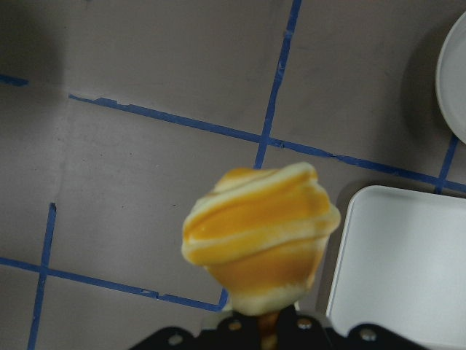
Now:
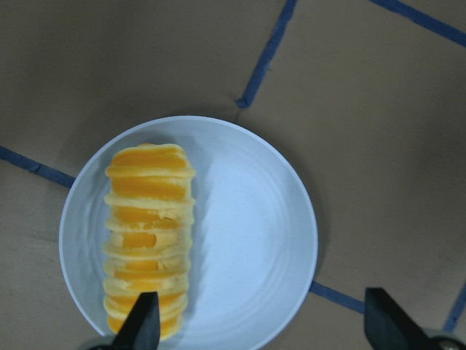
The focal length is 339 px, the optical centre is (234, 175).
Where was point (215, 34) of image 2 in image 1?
out of view
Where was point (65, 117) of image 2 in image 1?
out of view
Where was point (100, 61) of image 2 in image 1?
out of view
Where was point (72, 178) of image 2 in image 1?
out of view
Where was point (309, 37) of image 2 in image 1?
out of view
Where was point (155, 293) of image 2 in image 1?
on the gripper
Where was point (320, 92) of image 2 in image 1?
out of view
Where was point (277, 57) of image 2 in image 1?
out of view
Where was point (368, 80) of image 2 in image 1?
out of view
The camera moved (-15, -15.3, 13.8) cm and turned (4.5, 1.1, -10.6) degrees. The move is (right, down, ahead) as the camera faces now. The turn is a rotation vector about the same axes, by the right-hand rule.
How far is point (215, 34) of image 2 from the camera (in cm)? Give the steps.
Match in image 1: out of view, so can't triangulate
Estimated depth ~ 27.4 cm
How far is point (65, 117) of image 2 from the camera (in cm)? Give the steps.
Match in image 1: out of view, so can't triangulate
Estimated depth ~ 27.9 cm
